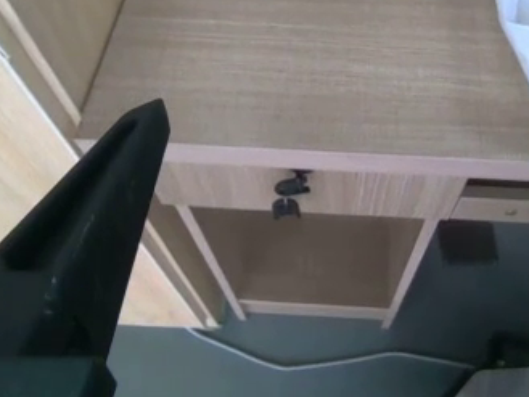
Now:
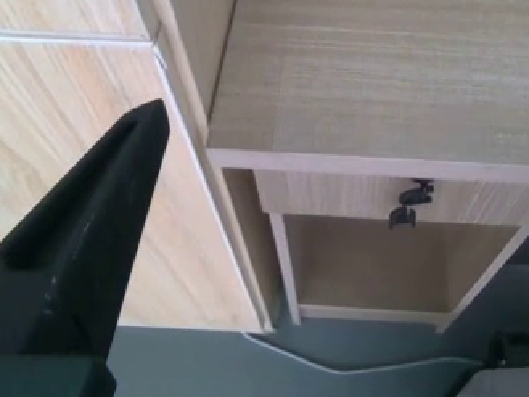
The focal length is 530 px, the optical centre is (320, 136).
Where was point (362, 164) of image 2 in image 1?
[229, 154]
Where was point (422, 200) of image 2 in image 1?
[299, 190]
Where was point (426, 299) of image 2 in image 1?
[369, 295]
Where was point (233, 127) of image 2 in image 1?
[104, 118]
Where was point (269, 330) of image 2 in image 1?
[213, 325]
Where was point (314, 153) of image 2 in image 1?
[180, 143]
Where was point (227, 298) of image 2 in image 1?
[156, 292]
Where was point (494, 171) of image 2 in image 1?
[360, 160]
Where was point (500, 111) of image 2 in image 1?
[372, 102]
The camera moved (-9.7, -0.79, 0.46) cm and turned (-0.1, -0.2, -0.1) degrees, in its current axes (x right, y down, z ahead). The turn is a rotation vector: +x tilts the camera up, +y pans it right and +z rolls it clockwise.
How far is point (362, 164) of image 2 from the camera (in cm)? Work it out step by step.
Same point in image 1: (229, 154)
Lens distortion: small
Without the rotation = (229, 154) rotated by (0.1, 0.2, 0.1) degrees = (231, 153)
Parallax in x = 231 − 362 = -131 px
Pixels from centre = 231 − 320 = -89 px
Depth = (focal length × move right − pixels from centre × move ahead) ÷ parallax = (530 × (-9.7) − (-89) × 0.46) ÷ (-131) = (-5141 − (-40.94)) ÷ (-131) = -5100.06 ÷ (-131) = 38.9 cm
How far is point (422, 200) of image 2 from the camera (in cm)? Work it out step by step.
Same point in image 1: (299, 190)
Lens distortion: small
Without the rotation = (299, 190) rotated by (0.1, 0.2, 0.1) degrees = (301, 189)
Parallax in x = 301 − 422 = -121 px
Pixels from centre = 301 − 320 = -19 px
Depth = (focal length × move right − pixels from centre × move ahead) ÷ parallax = (530 × (-9.7) − (-19) × 0.46) ÷ (-121) = (-5141 − (-8.74)) ÷ (-121) = -5132.26 ÷ (-121) = 42.4 cm
